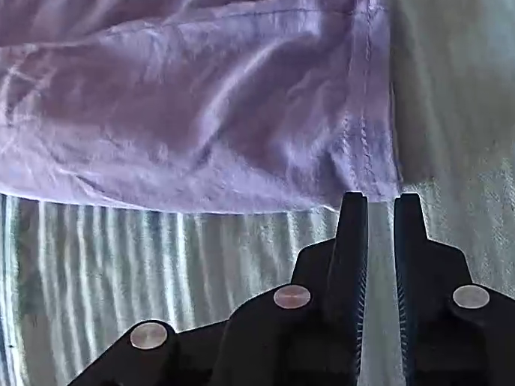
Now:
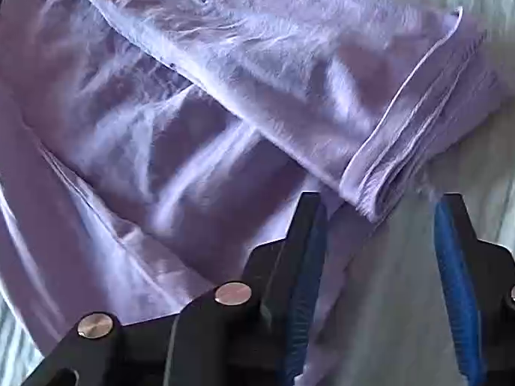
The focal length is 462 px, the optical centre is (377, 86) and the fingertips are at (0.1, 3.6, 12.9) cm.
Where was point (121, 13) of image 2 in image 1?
out of view
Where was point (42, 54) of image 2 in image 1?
[11, 4]
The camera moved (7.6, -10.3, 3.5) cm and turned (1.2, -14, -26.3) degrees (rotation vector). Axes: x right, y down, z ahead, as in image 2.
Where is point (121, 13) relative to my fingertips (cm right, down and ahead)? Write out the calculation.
In image 1: out of view, so can't triangulate
Depth by eye: about 19.9 cm
Right of the camera: about -12.5 cm
Down from the camera: about -3.6 cm
From the fingertips = (right, down, depth) - fingertips = (-12.5, -3.6, 19.9) - (0.1, 3.6, 12.9) = (-12.6, -7.2, 7.0) cm
Between the fingers? no
